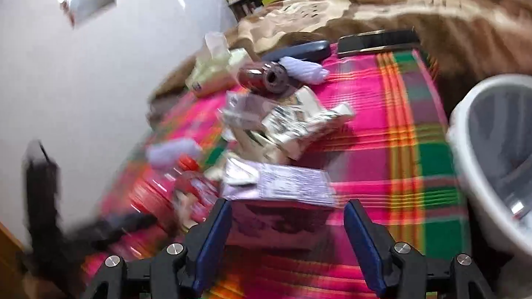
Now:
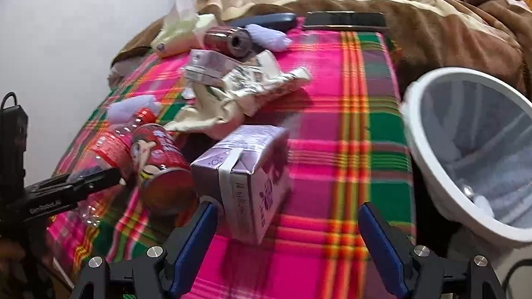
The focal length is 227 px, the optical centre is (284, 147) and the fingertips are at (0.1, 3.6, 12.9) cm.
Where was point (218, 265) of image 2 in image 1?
out of view
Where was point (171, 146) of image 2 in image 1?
[214, 198]
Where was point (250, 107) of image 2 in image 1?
[294, 151]
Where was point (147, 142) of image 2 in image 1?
[187, 196]
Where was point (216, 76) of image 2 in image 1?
[256, 119]
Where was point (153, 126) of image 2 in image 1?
[192, 178]
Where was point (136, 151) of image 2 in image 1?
[176, 205]
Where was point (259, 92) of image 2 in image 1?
[302, 136]
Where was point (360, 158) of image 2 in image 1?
[411, 197]
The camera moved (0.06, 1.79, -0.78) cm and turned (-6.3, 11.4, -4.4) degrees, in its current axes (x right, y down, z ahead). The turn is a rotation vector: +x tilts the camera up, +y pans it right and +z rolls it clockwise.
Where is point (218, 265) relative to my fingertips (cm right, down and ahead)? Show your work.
In image 1: out of view, so can't triangulate
Estimated depth ≈ 14.2 cm
Right of the camera ≈ -4.7 cm
Down from the camera ≈ 8.4 cm
From the fingertips = (right, down, depth) − fingertips = (-4.7, 8.4, 14.2) − (0.1, 3.6, 12.9) = (-4.8, 4.8, 1.3) cm
Between the fingers? no
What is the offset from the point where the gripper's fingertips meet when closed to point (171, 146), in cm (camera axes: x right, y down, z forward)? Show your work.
In image 1: (214, 198)
Lens distortion: too large to triangulate
Estimated depth ≈ 17.5 cm
Right of the camera ≈ -9.5 cm
Down from the camera ≈ -0.1 cm
From the fingertips = (right, down, depth) − fingertips = (-9.5, -0.1, 17.5) − (0.1, 3.6, 12.9) = (-9.6, -3.7, 4.6) cm
Between the fingers? no
